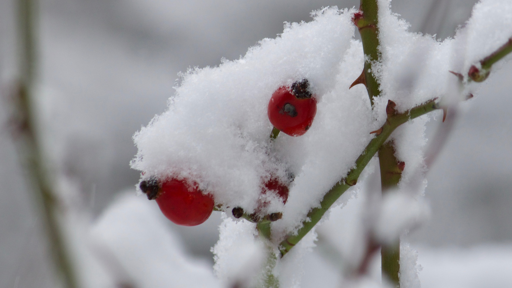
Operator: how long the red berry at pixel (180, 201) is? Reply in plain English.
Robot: Roughly 15 millimeters.
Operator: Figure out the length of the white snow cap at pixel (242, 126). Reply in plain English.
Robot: 49 millimeters end to end.
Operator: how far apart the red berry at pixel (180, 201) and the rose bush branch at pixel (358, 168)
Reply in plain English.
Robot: My estimate is 34 millimeters.
